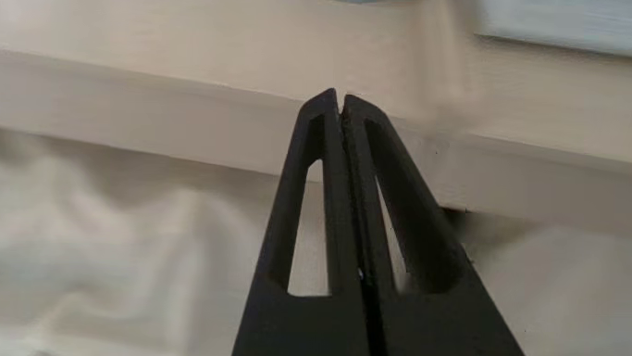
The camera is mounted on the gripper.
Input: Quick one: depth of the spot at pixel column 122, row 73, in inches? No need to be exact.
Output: 20
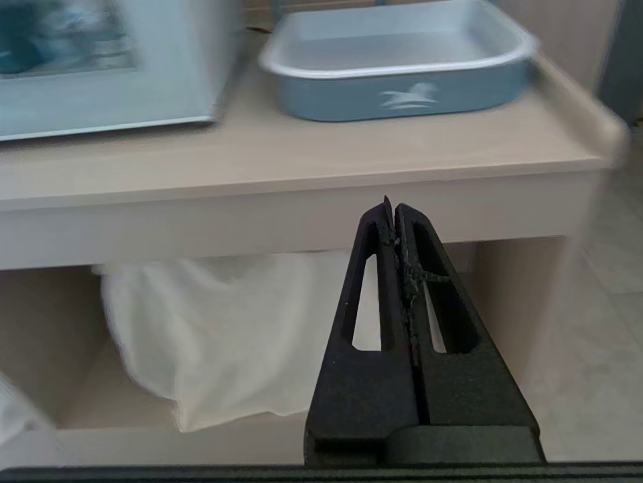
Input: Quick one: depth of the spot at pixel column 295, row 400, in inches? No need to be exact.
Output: 30
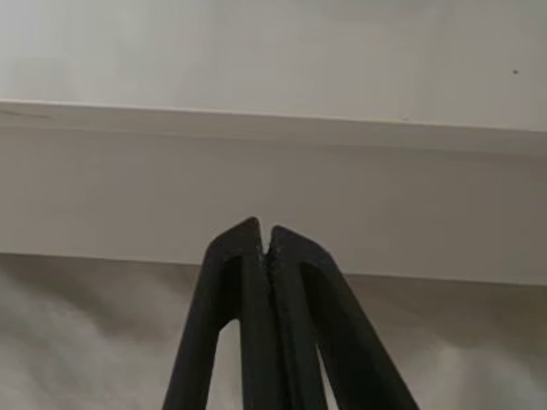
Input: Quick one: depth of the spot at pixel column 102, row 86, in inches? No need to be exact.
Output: 17
